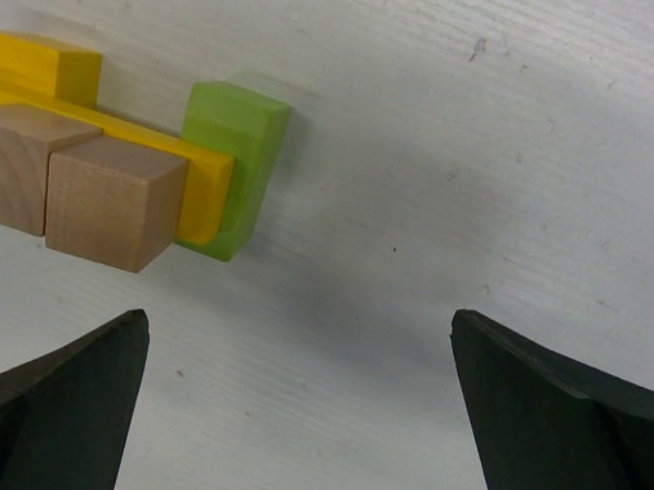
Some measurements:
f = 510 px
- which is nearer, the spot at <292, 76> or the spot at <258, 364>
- The spot at <292, 76>
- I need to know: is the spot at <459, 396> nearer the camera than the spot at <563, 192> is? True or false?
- False
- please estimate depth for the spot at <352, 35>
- 0.152 m
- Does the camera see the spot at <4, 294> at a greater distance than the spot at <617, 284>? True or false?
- True
